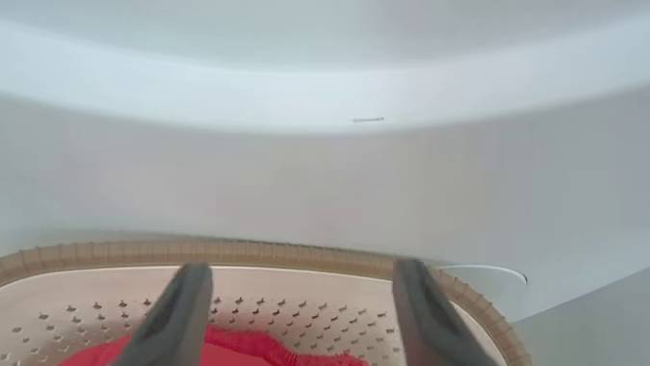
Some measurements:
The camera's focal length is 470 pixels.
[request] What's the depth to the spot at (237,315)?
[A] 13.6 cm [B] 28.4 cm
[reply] [B] 28.4 cm
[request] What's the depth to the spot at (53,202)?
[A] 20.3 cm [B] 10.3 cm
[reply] [A] 20.3 cm
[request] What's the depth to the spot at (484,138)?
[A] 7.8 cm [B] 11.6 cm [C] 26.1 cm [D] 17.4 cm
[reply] [D] 17.4 cm
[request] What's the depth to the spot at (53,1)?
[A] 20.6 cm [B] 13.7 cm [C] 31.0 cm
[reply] [B] 13.7 cm
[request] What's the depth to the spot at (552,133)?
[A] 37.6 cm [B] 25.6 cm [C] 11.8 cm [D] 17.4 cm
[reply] [D] 17.4 cm
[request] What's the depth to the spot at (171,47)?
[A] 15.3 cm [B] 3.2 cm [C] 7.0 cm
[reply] [A] 15.3 cm
